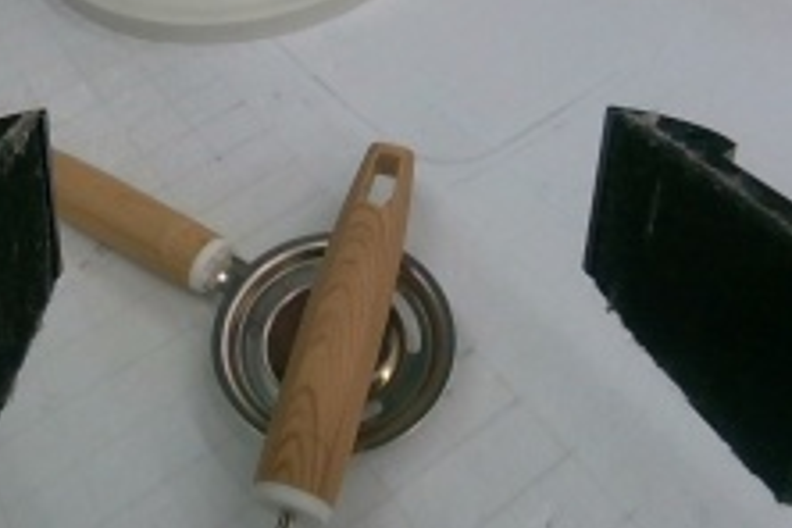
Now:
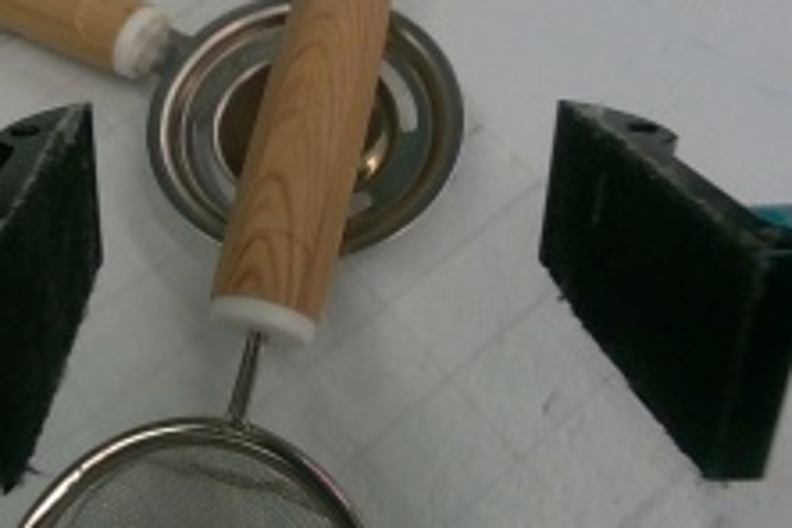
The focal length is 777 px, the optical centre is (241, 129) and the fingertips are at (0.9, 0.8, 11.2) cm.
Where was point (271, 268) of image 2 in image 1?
[300, 461]
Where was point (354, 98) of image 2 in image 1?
[369, 327]
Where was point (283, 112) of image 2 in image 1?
[315, 337]
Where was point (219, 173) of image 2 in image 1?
[266, 377]
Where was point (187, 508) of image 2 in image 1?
out of view
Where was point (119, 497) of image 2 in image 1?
out of view
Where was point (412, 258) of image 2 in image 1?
[413, 456]
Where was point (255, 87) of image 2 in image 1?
[296, 307]
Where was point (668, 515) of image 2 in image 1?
out of view
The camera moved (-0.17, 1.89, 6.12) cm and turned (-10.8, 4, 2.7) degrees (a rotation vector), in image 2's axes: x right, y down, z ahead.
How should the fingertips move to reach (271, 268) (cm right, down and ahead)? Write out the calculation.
Match in image 1: (300, 461)
Lens distortion: small, but the shift is too small to rely on once the turn is undone
Depth ≈ 13.9 cm
Right of the camera = (x - centre x) * depth / focal length = (271 - 241) * 13.9 / 777 = 0.5 cm
Down from the camera = (y - centre y) * depth / focal length = (268 - 129) * 13.9 / 777 = 2.5 cm
Offset = (right, down, depth) - fingertips = (0.5, 2.5, 13.9) - (0.9, 0.8, 11.2) = (-0.4, 1.7, 2.7) cm
Is that point where the fingertips would close? no
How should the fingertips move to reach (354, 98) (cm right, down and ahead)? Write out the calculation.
Match in image 1: (369, 327)
Lens distortion: small
With the camera's turn undone = (369, 327) rotated by (10.8, -4, -2.7) degrees = (316, 171)
Shift in y = 171 - 98 = 73 px
Pixels from centre = 171 - 129 = 42 px
Depth = (focal length * move down - pixels from centre * move ahead) / shift = (777 * 1.89 - 42 * 6.12) / 73 = (1468.53 - 257.04) / 73 = 1211.49 / 73 = 16.6 cm
Right of the camera = (x - centre x) * depth / focal length = (354 - 241) * 16.6 / 777 = 2.4 cm
Down from the camera = (y - centre y) * depth / focal length = (98 - 129) * 16.6 / 777 = -0.7 cm
Offset = (right, down, depth) - fingertips = (2.4, -0.7, 16.6) - (0.9, 0.8, 11.2) = (1.5, -1.5, 5.4) cm
Is that point where the fingertips would close? no
